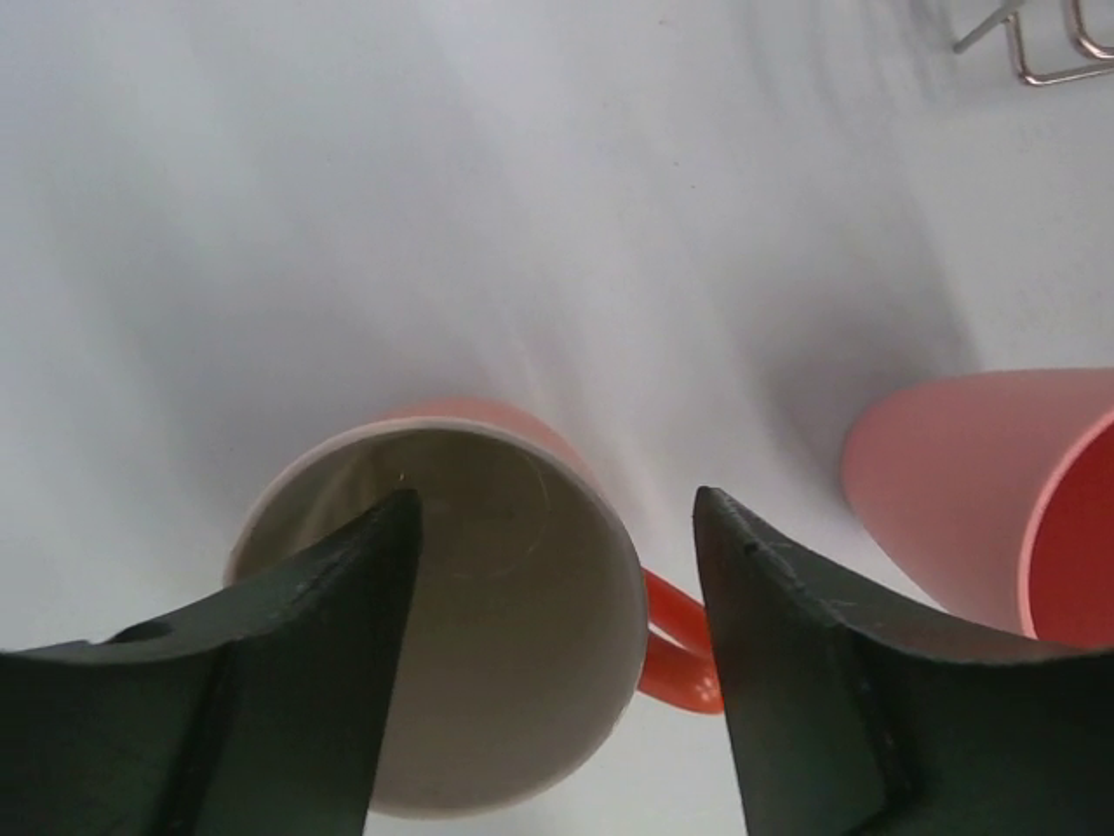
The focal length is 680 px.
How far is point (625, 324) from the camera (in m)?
0.224
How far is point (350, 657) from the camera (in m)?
0.101
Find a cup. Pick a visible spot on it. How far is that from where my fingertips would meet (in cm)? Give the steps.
Where the fingertips would meet: pixel (554, 504), depth ≈ 14.9 cm
Cup: pixel (531, 645), depth ≈ 18.0 cm
Forward = object depth − fingertip depth = 18.0 − 14.9 = 3.1 cm
Right of the fingertips ≈ -0.6 cm
Down from the fingertips ≈ 4.1 cm
Straight-line distance = √(forward² + right² + down²) = √(3.1² + (-0.6)² + 4.1²) = 5.2 cm
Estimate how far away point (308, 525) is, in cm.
15.8
